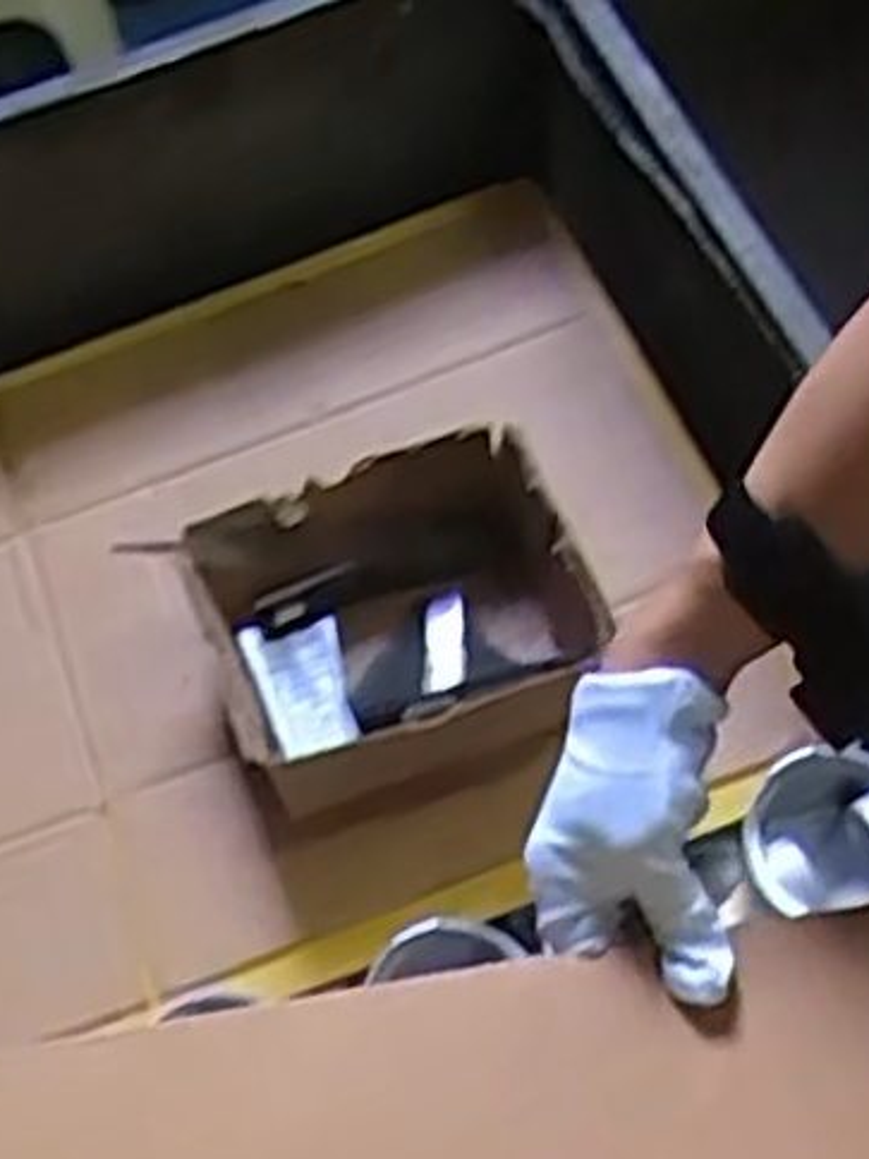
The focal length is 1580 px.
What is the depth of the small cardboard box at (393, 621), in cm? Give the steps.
Edge pixels: (221, 693), (589, 567)
Actual size: about 22.4 cm
Size in pixels = sqrt((589 - 221)^2 + (693 - 567)^2) = 389 px
Depth = focal length * actual size / size in pixels = 1580 * 22.4 / 389 = 91.0 cm
